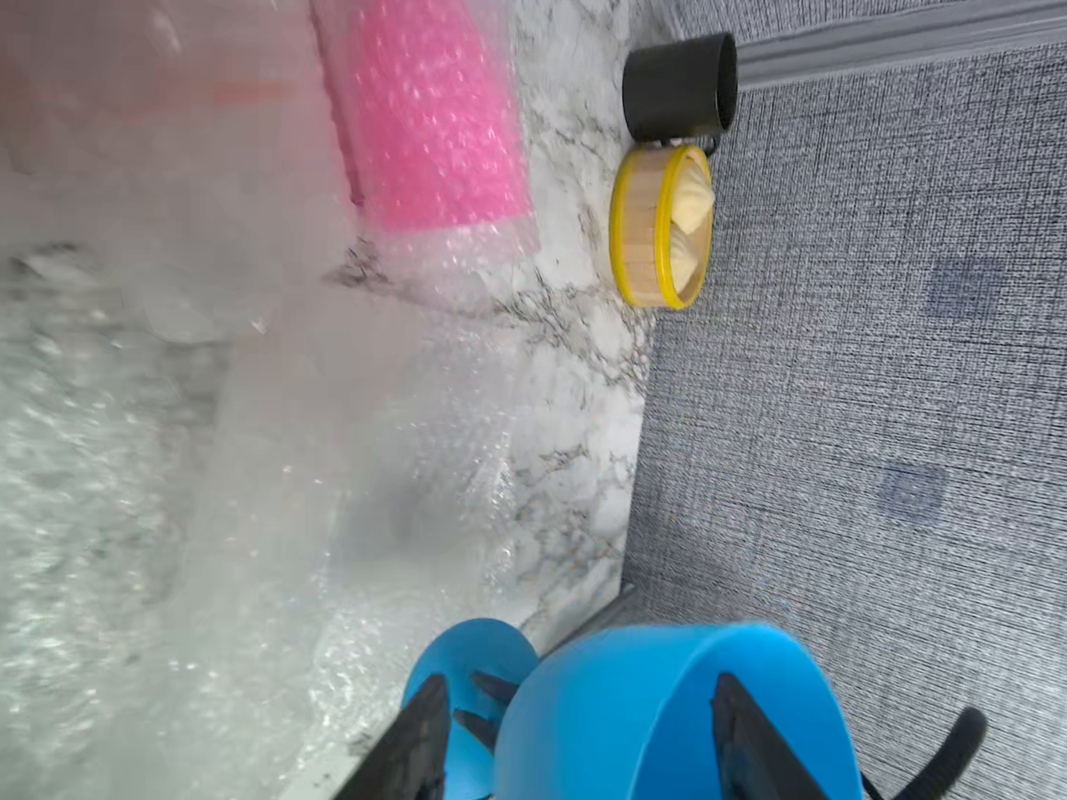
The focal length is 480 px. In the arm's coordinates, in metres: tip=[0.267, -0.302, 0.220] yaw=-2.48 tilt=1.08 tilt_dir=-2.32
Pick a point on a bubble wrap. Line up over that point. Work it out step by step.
Bubble wrap: at (421, 54)
Where the gripper would land: (113, 481)
Offset right in the image ≈ 0.114 m
Offset up in the image ≈ 0.151 m
Image right, in the arm's axes = (cos(yaw), sin(yaw)) = (cos(-2.48), sin(-2.48)) = (-0.789, -0.614)
Image up, in the arm's axes = (-sin(yaw), cos(yaw)) = (0.614, -0.789)
Move = offset right * image right + offset up * image up = 0.114 * (-0.789, -0.614) + 0.151 * (0.614, -0.789) = (0.003, -0.189) m
Goal = tip + move = (0.267, -0.302) + (0.003, -0.189) = (0.270, -0.491) m
Length of the move = sqrt(0.003^2 + (-0.189)^2) = 0.189 m
Lined up already (within 0.02 m)? 0.189 >= 0.02, so no
